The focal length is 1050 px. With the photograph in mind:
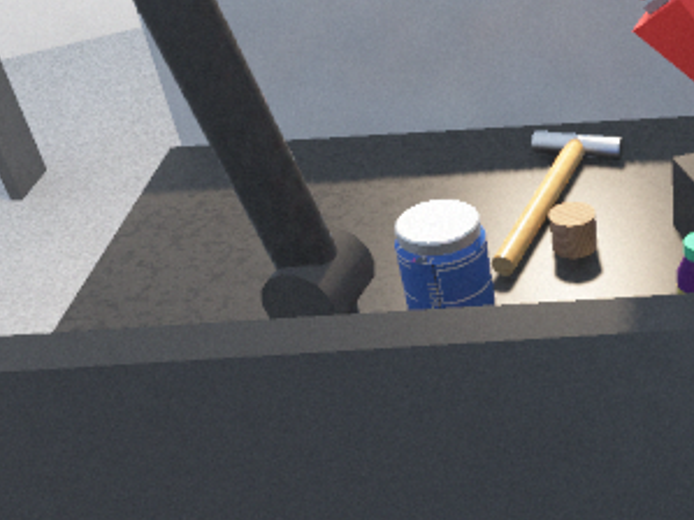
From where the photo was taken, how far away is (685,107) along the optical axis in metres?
1.371

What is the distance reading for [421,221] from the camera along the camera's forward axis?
94.7 cm

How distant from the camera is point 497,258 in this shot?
3.537 feet

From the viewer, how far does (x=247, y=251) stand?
4.005 ft

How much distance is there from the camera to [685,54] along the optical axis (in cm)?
54.6
